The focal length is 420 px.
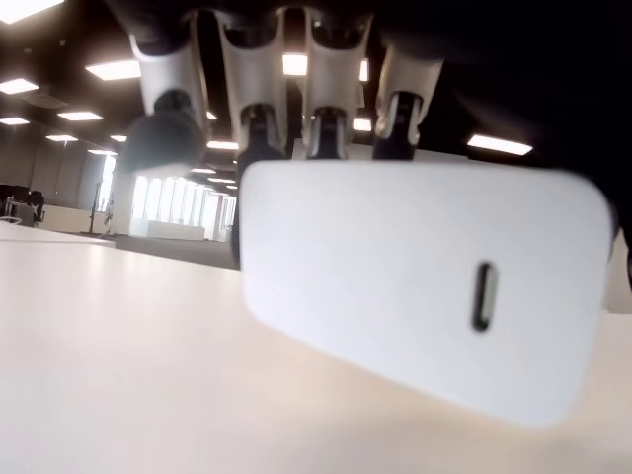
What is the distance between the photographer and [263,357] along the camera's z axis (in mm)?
170

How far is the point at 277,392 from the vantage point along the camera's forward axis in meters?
0.135

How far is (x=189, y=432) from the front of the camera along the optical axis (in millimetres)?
95

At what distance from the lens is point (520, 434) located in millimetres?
111

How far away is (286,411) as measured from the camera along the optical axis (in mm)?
120

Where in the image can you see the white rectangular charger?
[426,292]
